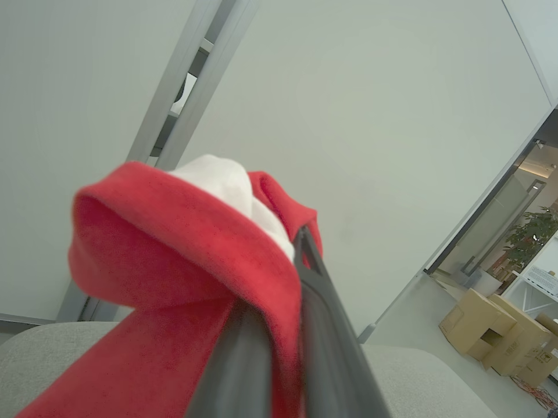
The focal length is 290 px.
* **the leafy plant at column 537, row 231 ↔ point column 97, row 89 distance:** 4.9 m
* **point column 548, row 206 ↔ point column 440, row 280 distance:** 1.7 m
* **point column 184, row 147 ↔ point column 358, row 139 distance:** 0.4 m
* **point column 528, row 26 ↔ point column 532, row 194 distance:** 4.1 m
